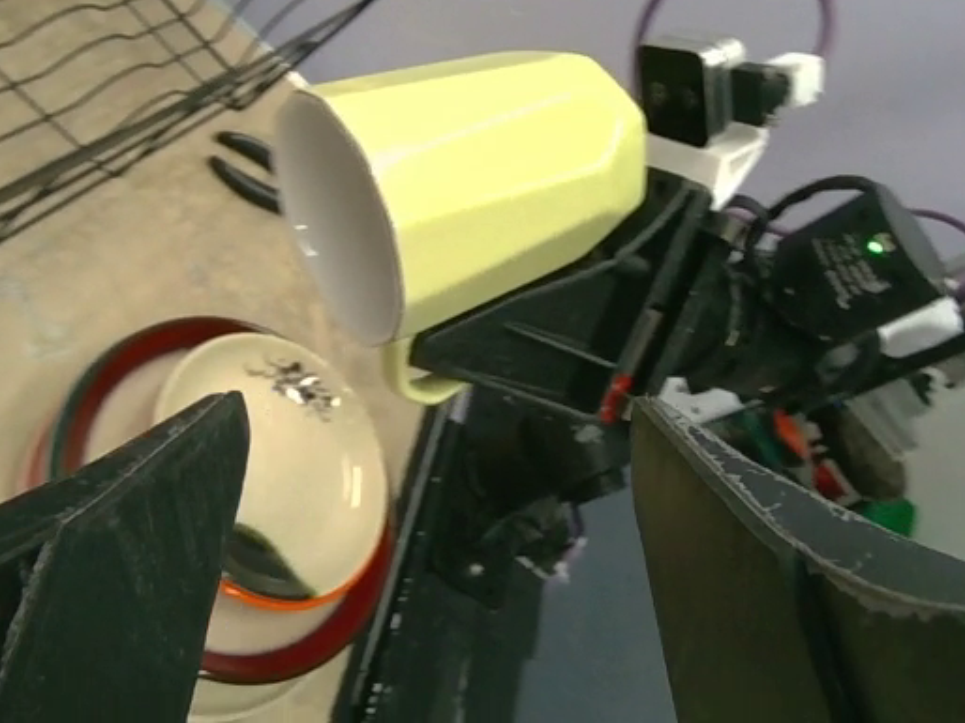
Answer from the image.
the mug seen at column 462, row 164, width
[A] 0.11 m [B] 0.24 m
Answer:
[A]
